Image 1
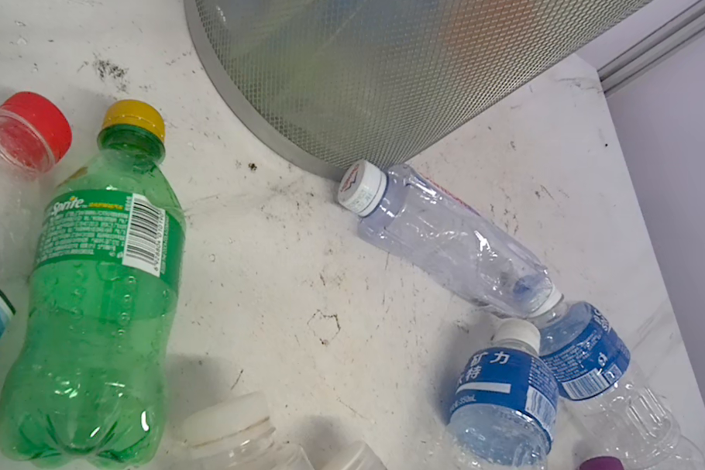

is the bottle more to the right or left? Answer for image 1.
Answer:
left
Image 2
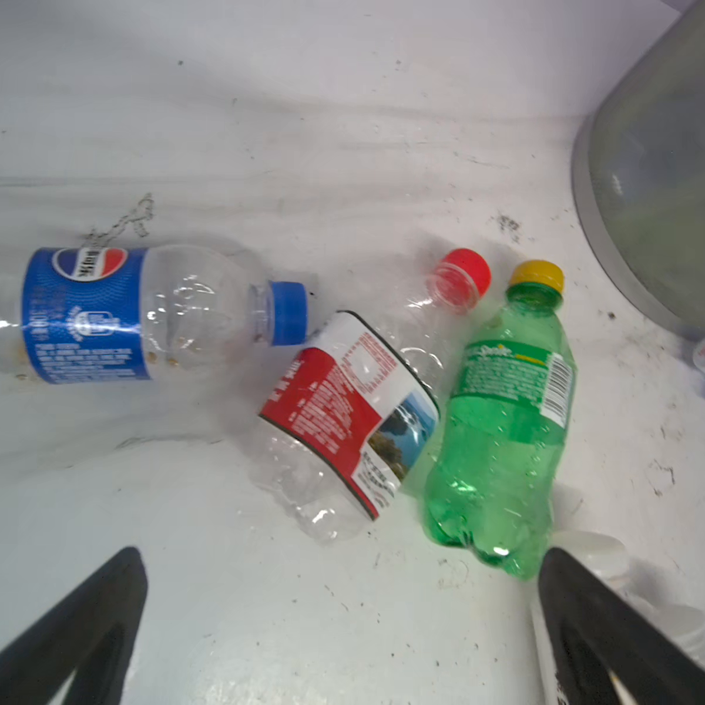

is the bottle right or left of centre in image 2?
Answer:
right
